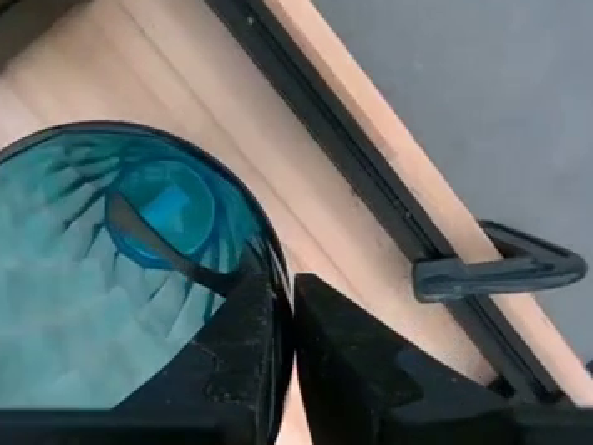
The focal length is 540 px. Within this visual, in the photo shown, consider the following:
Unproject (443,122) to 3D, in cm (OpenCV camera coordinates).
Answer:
(31.6, -21.9, 121.2)

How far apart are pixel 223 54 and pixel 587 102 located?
1.193 m

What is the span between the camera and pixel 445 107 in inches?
47.51

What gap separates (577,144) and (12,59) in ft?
4.153

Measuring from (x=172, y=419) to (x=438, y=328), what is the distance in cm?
31.4

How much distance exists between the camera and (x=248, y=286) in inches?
3.81

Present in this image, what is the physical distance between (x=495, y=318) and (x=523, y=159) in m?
1.043

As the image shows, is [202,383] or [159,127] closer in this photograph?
[202,383]

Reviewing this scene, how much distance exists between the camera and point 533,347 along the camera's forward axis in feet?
0.999

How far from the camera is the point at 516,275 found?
0.278 m

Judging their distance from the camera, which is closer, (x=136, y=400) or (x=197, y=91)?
(x=136, y=400)

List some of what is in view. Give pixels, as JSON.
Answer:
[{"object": "metal spoon", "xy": [152, 236]}]

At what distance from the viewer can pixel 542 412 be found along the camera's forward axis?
0.128 feet

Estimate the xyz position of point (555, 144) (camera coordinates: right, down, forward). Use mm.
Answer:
(569, -174, 1256)

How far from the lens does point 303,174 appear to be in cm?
30.3

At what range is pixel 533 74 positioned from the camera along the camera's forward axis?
1223mm

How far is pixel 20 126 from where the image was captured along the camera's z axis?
0.272 m
